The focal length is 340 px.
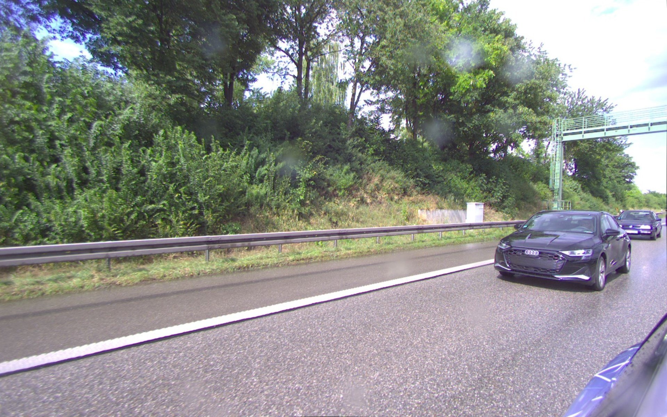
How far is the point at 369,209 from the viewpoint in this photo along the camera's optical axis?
16784 mm

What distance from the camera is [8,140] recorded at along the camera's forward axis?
8.32 meters

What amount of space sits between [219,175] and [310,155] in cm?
715

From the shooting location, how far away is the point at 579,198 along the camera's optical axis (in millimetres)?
37588

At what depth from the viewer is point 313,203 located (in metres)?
14.9

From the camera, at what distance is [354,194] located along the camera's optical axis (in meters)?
17.5

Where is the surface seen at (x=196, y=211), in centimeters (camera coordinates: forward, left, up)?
(1022, 393, -20)

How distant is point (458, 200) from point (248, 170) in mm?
14956

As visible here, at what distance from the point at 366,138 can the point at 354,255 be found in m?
13.1

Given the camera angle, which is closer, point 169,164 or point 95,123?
point 95,123

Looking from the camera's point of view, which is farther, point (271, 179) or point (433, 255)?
point (271, 179)

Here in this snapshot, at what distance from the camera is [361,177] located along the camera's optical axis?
19.3 metres

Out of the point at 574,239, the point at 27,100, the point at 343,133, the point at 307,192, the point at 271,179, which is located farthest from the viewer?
the point at 343,133

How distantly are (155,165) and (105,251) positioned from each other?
358cm

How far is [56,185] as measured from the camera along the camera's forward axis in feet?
27.8

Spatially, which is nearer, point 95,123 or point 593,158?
point 95,123

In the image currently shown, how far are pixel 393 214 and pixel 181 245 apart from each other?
12.0m

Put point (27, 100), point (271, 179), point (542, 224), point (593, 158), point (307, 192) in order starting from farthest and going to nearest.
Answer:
point (593, 158), point (307, 192), point (271, 179), point (27, 100), point (542, 224)

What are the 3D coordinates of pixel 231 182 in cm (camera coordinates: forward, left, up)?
(1182, 333, 73)

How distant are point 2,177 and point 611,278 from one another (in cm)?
1362

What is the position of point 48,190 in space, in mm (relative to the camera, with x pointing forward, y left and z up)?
(8468, 6891, 333)

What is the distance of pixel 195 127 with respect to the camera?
13.5m

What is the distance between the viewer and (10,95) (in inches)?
339
